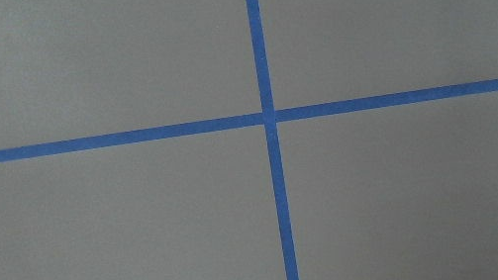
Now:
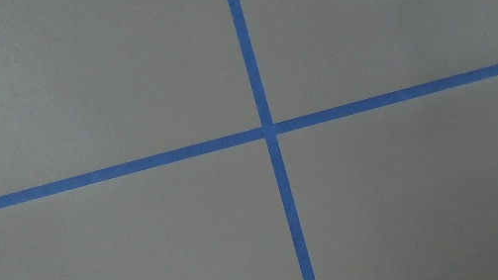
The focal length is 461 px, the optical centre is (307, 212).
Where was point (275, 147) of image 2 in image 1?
[273, 135]
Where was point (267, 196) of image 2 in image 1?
[259, 184]
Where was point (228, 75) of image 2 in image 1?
[233, 54]
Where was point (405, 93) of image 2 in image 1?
[414, 95]
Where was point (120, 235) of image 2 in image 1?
[105, 206]
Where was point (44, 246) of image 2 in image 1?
[27, 208]
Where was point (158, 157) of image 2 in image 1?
[152, 131]
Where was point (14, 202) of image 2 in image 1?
[1, 159]
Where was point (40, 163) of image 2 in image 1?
[30, 123]
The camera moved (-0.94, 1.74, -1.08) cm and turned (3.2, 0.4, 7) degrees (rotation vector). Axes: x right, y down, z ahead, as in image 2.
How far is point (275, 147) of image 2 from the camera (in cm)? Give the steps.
In image 1: (273, 135)
Lens distortion: small
With the camera's turn undone = (273, 135) rotated by (-3.2, -0.4, -7) degrees = (263, 166)
Parallax in y = 166 - 147 = 19 px
Pixels from centre = 166 - 212 = -46 px
Depth = (focal length * move down - pixels from centre * move ahead) / parallax = (461 * 1.74 - (-46) * (-1.08)) / 19 = (802.14 - 49.68) / 19 = 752.46 / 19 = 39.6 cm
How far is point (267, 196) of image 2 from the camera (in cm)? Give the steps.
In image 1: (259, 184)
Lens distortion: small
With the camera's turn undone = (259, 184) rotated by (-3.2, -0.4, -7) degrees = (254, 216)
Parallax in y = 216 - 196 = 20 px
Pixels from centre = 216 - 212 = 4 px
Depth = (focal length * move down - pixels from centre * move ahead) / parallax = (461 * 1.74 - 4 * (-1.08)) / 20 = (802.14 - (-4.32)) / 20 = 806.46 / 20 = 40.3 cm
